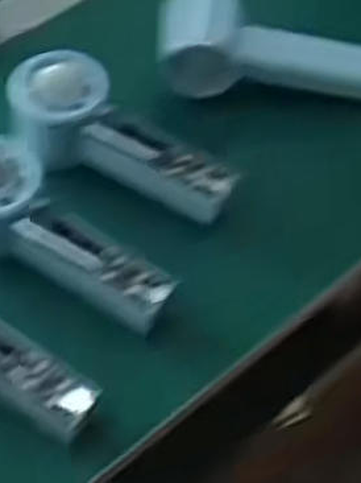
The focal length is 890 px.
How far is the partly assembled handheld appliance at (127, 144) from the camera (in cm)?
56.6
